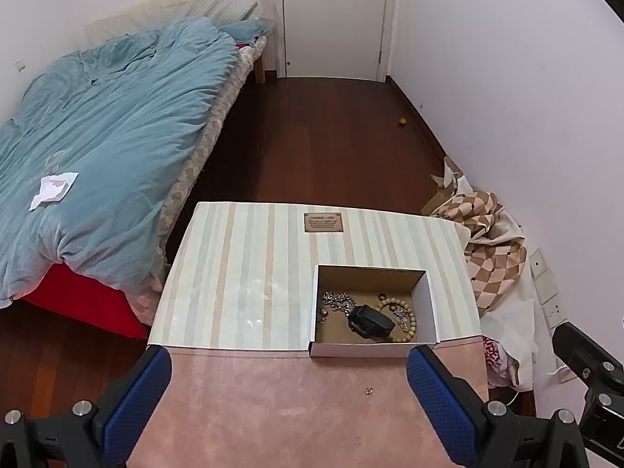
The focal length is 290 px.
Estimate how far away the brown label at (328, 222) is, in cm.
57.2
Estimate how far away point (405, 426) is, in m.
0.348
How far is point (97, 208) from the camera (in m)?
0.425
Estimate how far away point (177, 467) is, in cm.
31.8
